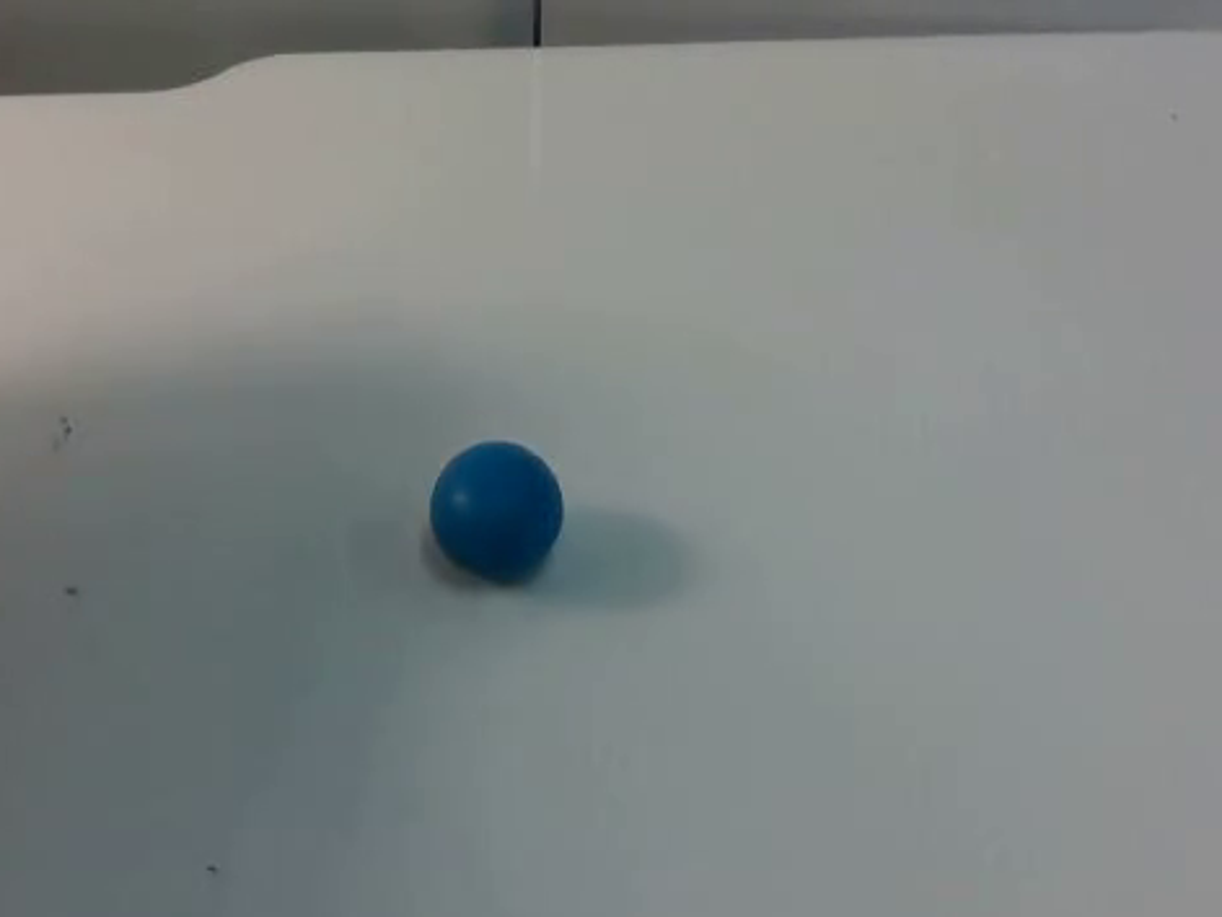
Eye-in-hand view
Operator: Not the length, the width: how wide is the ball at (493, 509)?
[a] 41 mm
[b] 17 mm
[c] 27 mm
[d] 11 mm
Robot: [a]
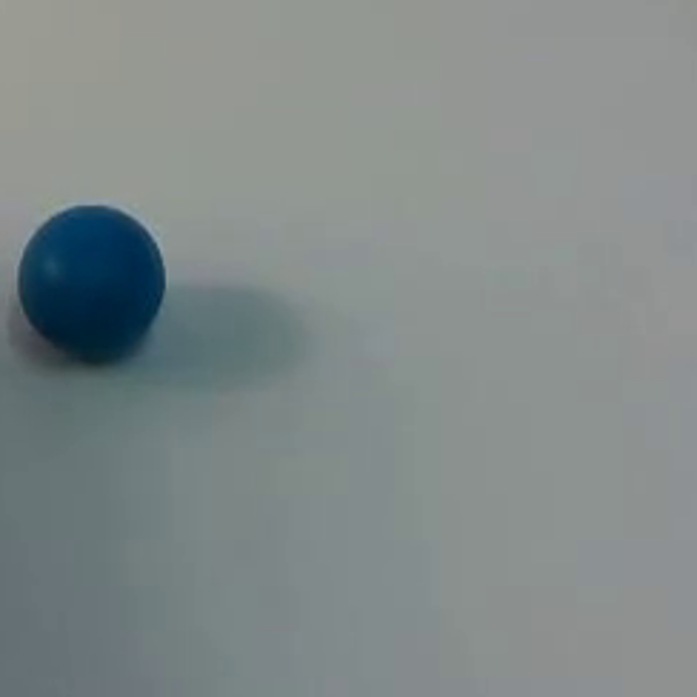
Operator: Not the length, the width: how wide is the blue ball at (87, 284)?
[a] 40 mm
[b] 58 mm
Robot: [a]
